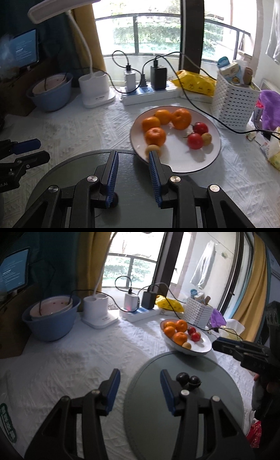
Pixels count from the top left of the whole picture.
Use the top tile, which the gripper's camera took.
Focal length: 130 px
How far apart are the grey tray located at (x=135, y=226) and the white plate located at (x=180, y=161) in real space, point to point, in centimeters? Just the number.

12.9

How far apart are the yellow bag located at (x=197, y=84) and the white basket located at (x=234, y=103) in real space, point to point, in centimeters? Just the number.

13.8

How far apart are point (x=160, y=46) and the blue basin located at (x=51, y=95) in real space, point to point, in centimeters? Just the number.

173.2

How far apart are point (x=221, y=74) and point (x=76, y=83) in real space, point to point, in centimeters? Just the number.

47.9

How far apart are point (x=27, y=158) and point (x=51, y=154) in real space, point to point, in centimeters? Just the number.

12.5

